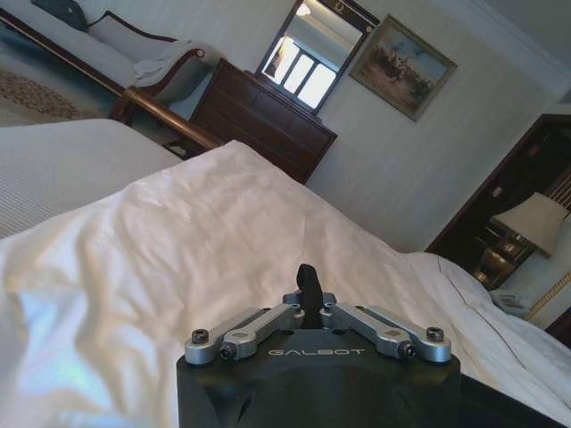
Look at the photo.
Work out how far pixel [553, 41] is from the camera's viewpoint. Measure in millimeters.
2941 millimeters
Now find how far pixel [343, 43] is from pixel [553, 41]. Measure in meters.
1.739 meters
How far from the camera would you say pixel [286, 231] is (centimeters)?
97.1 centimeters
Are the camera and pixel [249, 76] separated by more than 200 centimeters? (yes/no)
yes
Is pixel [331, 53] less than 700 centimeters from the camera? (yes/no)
yes
